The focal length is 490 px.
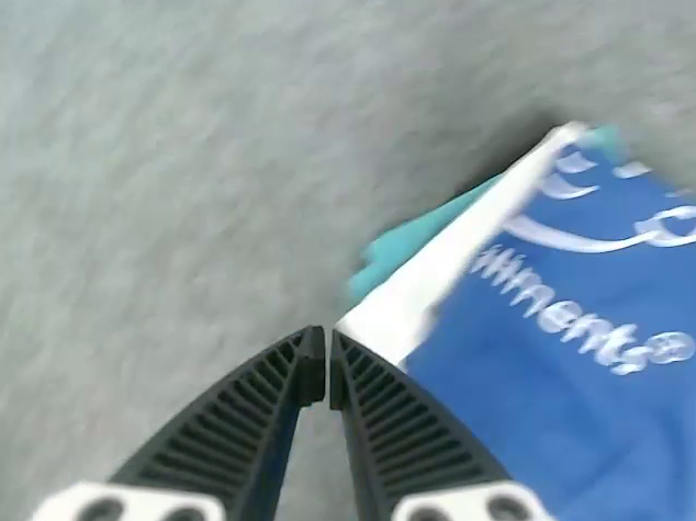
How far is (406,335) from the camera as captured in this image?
24.5 cm

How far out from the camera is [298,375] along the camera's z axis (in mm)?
117

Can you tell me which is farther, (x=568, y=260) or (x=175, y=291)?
(x=175, y=291)

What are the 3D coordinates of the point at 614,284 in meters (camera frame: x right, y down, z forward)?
(0.126, 0.011, 0.232)

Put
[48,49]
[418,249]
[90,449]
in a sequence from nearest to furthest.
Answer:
[418,249] → [90,449] → [48,49]

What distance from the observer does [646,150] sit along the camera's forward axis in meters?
0.320

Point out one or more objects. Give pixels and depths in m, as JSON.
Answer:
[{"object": "blue shirt", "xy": [569, 405], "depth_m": 0.217}]

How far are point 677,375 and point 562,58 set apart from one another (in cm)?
21.9

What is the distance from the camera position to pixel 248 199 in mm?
324

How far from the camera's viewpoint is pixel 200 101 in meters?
0.334

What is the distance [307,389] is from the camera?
0.121 metres

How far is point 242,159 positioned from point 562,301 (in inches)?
8.42

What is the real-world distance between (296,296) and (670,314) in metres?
0.201

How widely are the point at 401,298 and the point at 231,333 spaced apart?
0.121m

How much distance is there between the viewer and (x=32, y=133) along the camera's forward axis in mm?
335

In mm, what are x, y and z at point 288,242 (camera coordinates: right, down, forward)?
(-38, -11, 319)

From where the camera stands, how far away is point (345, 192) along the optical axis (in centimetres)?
32.3

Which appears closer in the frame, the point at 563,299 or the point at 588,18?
the point at 563,299
